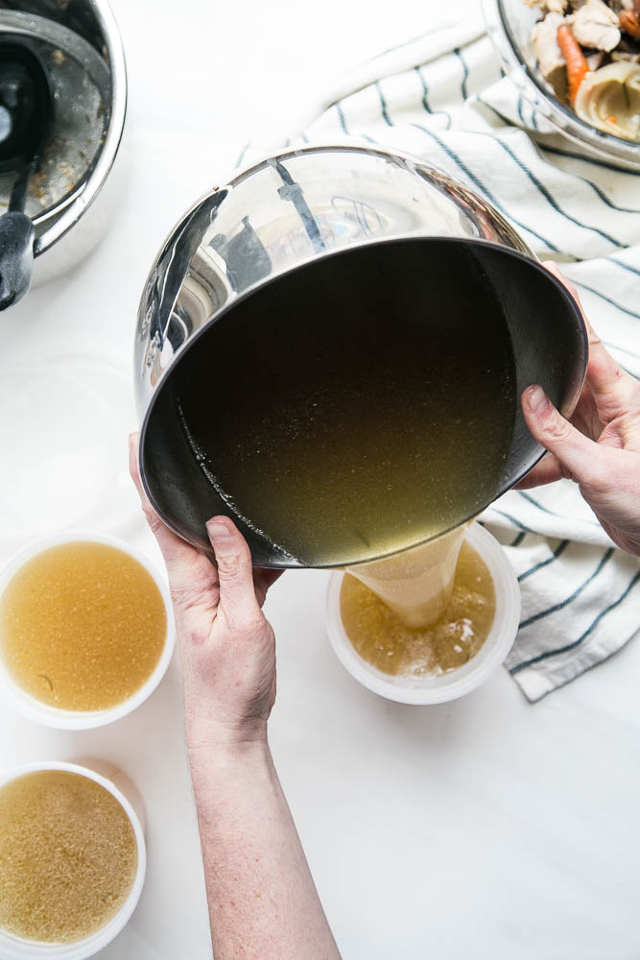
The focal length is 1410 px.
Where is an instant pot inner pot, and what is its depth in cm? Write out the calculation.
Location: (363, 396)
Endpoints: (148, 488), (574, 307)
Span in the image = sqrt((574 - 148)^2 + (488 - 307)^2) = 463 px
True span: about 24.2 cm
Depth = focal length * true span / span in the image = 1410 * 24.2 / 463 = 73.7 cm
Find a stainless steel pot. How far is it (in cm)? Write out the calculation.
Location: (299, 262)
Endpoints: (138, 350), (518, 239)
Span in the image = sqrt((518 - 138)^2 + (350 - 239)^2) = 396 px
True span: about 18.3 cm
Depth = focal length * true span / span in the image = 1410 * 18.3 / 396 = 65.2 cm
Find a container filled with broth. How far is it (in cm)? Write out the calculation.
Location: (434, 640)
Endpoints: (338, 658), (518, 592)
Span in the image = sqrt((518 - 338)^2 + (658 - 592)^2) = 192 px
True span: about 12.2 cm
Depth = focal length * true span / span in the image = 1410 * 12.2 / 192 = 89.6 cm
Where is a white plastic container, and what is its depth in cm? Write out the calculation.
Location: (459, 675)
Endpoints: (357, 679), (518, 598)
Span in the image = sqrt((518 - 357)^2 + (679 - 598)^2) = 180 px
True span: about 11.2 cm
Depth = focal length * true span / span in the image = 1410 * 11.2 / 180 = 87.7 cm
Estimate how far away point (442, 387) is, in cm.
74.0
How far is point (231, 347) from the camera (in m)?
0.730
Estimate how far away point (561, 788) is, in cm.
90.5
